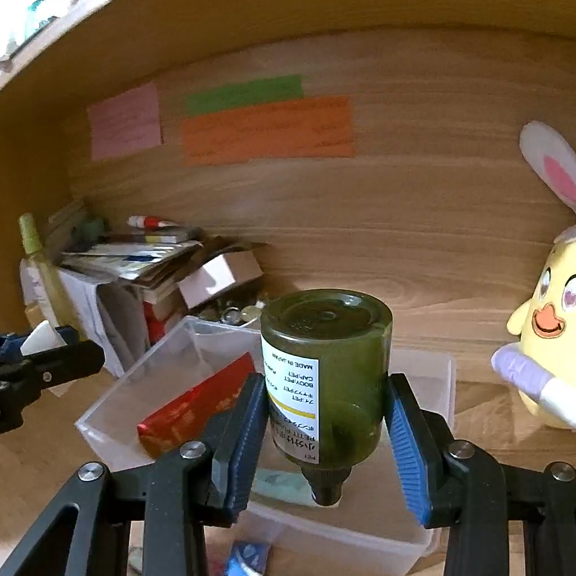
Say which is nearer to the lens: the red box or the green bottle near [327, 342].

green bottle

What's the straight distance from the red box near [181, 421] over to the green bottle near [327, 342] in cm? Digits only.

20.8

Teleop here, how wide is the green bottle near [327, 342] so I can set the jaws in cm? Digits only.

3.5

